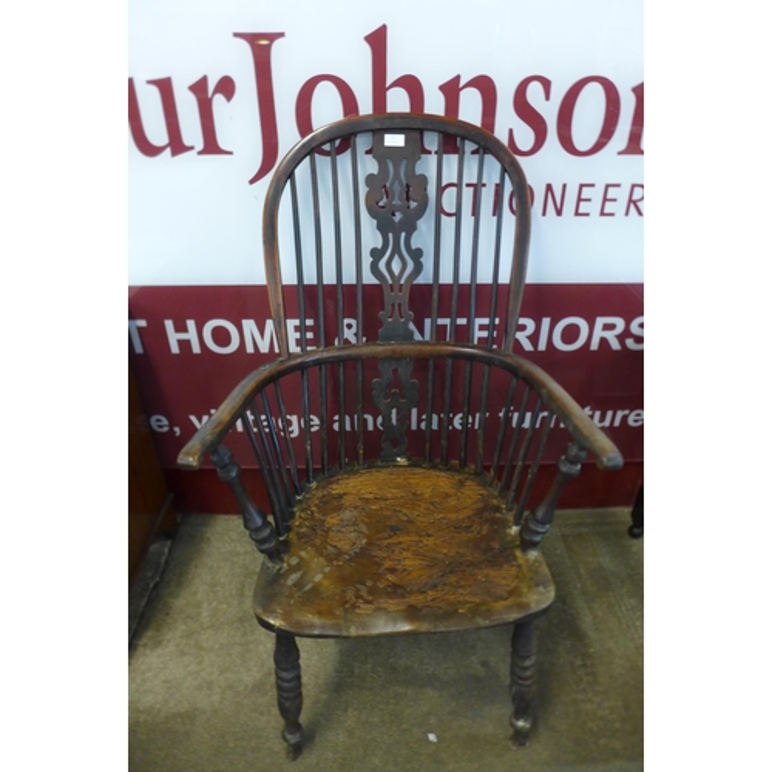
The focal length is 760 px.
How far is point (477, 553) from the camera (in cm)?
137.6
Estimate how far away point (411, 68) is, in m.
1.443
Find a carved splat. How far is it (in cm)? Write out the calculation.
Pixel: (396, 274)
Opposite edges: (396, 135), (396, 459)
Apparent span = 459 − 135 = 324 px
Real span ≈ 63.6 cm
Distance = focal length × real span / apparent span = 760 × 63.6 / 324 = 149.2 cm
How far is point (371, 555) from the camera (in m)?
1.386
